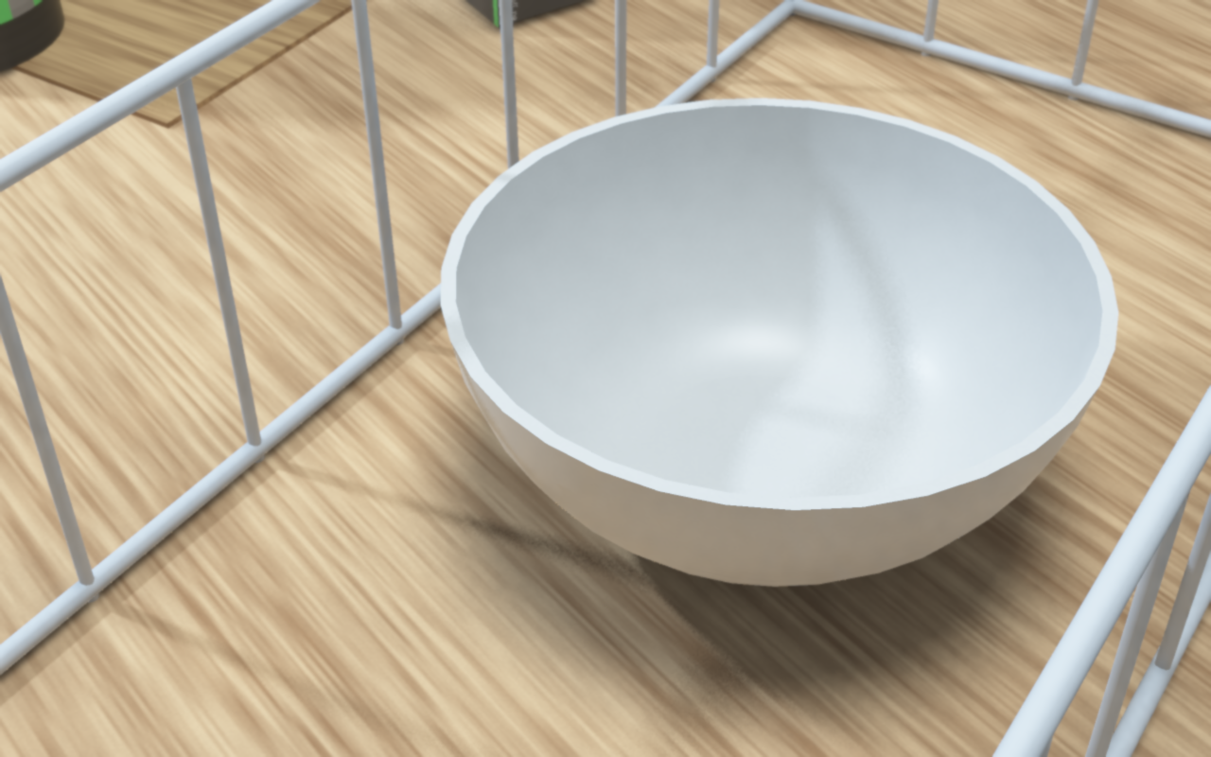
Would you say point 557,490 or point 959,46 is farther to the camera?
point 959,46

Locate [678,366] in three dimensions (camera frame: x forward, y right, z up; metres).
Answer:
(0.385, 0.017, 0.003)

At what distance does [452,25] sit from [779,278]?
182mm

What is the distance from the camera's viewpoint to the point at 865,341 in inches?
15.14

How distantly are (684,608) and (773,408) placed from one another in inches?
2.42

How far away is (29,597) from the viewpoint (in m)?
0.34

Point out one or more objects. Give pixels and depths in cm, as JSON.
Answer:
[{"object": "bowl", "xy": [776, 334], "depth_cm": 39.1}]

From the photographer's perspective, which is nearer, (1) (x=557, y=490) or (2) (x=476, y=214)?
(1) (x=557, y=490)

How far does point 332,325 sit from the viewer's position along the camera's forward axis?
1.333ft

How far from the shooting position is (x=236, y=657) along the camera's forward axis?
1.069 ft

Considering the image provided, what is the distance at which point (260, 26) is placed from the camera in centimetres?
31.6

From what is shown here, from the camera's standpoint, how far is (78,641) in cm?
32.9

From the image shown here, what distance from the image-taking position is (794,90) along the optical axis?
491 mm

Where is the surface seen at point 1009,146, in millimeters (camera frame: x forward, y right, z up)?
(467, 116, 66)

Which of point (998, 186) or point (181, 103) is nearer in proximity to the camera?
point (181, 103)

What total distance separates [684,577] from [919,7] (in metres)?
0.26

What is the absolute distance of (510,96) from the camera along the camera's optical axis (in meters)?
0.40

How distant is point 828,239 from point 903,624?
0.10 metres
